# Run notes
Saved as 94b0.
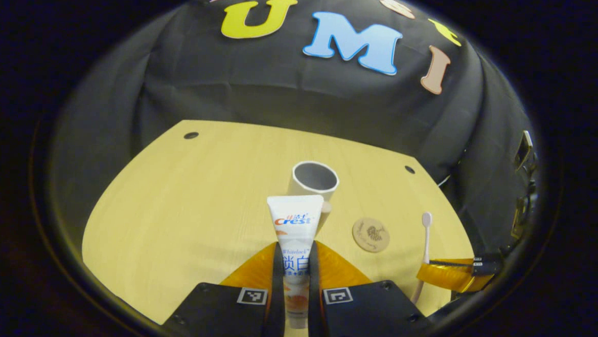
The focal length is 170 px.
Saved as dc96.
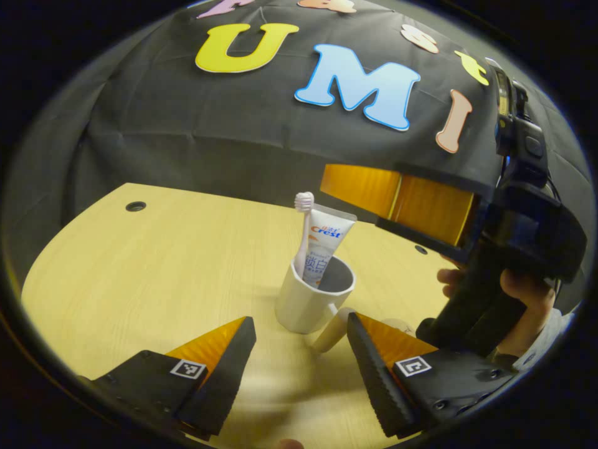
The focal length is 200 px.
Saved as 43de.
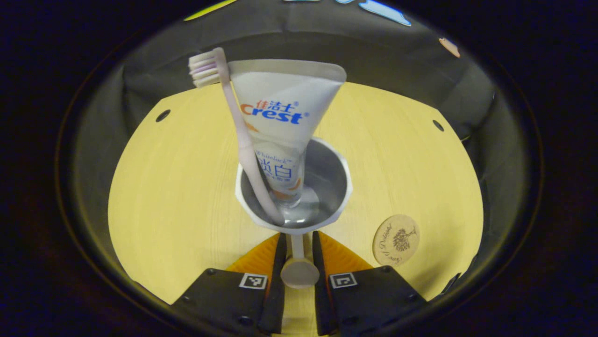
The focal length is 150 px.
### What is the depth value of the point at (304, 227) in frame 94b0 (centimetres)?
Approximately 11.4 centimetres

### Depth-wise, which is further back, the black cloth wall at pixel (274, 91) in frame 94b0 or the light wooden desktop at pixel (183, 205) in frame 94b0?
The black cloth wall

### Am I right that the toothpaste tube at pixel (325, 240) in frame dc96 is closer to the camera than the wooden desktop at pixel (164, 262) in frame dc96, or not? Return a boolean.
True

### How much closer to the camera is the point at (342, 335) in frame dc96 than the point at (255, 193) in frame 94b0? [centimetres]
17.2 centimetres

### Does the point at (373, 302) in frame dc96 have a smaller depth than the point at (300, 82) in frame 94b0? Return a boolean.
True

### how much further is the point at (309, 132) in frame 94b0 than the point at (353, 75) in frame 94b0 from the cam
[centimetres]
Approximately 20.6 centimetres

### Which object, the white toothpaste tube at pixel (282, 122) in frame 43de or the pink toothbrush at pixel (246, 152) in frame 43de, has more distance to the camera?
The pink toothbrush

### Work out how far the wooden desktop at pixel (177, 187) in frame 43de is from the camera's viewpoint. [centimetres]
Approximately 19.4 centimetres

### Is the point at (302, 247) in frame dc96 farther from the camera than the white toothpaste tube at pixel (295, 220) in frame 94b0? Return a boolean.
True

